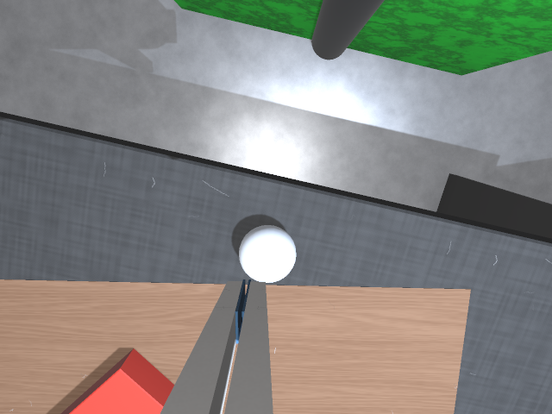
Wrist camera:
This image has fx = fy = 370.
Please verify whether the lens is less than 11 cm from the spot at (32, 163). nope
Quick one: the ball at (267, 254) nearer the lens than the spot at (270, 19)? yep
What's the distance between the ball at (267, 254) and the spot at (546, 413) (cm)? about 27.3 cm
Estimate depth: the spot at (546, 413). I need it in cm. about 30.0 cm
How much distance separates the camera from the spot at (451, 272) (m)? about 0.275 m
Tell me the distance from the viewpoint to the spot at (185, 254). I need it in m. about 0.278 m
